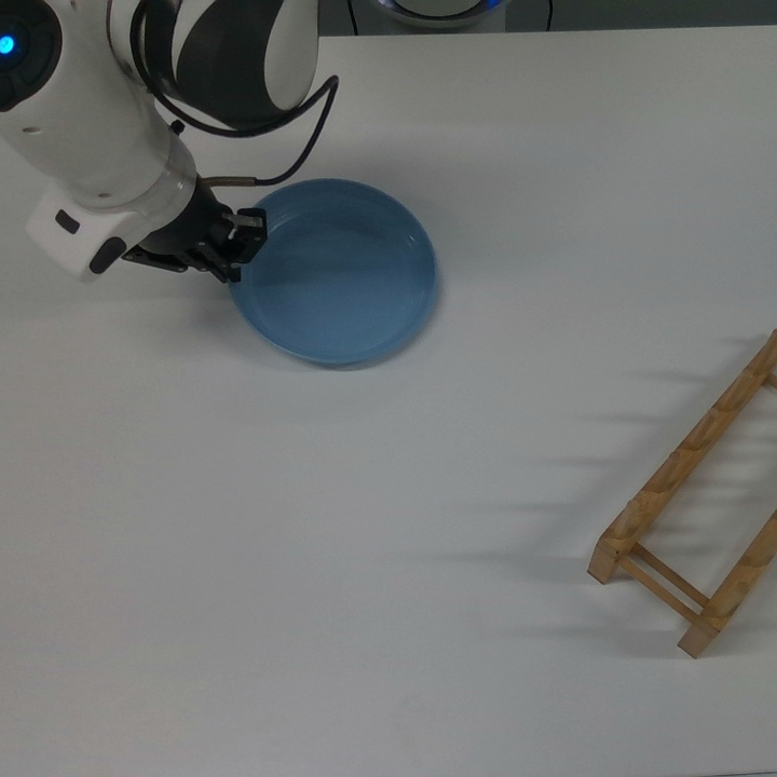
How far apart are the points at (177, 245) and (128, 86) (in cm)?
16.2
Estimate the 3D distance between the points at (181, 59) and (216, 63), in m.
0.03
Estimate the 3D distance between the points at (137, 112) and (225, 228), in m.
0.17
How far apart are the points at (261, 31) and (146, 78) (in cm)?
9.6
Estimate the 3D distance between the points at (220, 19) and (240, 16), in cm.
1.3
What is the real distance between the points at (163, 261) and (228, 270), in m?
0.06
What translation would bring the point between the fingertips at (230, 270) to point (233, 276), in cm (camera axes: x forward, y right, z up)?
-1.1, 0.6, -0.7
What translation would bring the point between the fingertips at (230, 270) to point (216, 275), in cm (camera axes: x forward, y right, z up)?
-1.9, -0.7, -0.7
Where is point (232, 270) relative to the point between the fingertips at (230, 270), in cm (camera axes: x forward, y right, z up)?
-2.1, 0.8, -0.3
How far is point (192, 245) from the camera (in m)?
0.78
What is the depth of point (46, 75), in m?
0.57
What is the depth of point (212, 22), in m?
0.60
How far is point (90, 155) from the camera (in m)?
0.62
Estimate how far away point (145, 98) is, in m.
0.67
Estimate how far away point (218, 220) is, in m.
0.79
